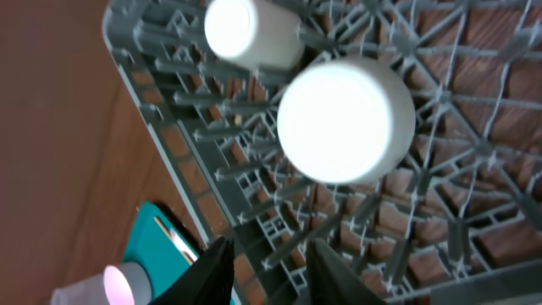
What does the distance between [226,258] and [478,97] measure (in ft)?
0.826

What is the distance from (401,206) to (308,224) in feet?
0.373

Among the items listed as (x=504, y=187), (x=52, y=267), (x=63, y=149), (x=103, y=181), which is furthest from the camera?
(x=52, y=267)

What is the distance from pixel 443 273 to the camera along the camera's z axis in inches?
10.51

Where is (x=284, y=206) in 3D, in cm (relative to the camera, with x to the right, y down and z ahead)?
(2.0, 7.2, 35.9)

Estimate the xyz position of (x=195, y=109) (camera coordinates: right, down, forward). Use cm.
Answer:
(-11.0, -6.2, 41.1)

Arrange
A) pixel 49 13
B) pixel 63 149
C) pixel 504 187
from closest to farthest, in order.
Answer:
pixel 504 187, pixel 49 13, pixel 63 149

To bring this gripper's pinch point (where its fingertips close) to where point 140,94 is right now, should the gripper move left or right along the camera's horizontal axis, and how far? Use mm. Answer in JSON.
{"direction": "left", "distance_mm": 171}

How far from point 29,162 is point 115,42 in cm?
34.8

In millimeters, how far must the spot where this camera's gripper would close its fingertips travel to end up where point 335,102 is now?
140

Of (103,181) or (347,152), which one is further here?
(103,181)

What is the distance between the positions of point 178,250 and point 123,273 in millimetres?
140

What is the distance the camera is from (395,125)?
7.61 inches

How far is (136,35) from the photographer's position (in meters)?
0.357

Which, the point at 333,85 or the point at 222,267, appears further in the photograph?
the point at 333,85

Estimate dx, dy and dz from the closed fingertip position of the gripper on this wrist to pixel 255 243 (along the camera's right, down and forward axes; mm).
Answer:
(-17, 86, 264)

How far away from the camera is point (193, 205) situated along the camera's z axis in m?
0.337

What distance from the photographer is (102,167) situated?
626mm

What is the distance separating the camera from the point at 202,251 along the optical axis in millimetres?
471

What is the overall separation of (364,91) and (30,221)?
76.5 cm

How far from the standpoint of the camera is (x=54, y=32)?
16.16 inches

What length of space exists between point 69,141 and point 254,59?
488mm

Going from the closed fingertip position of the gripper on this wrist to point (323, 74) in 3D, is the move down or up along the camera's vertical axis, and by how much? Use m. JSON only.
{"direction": "up", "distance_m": 0.093}

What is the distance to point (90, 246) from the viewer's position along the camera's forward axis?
2.369 ft

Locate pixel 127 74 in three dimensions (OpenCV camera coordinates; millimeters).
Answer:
(-184, -100, 356)

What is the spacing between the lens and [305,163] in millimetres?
230

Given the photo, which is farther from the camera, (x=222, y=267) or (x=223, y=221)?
(x=223, y=221)
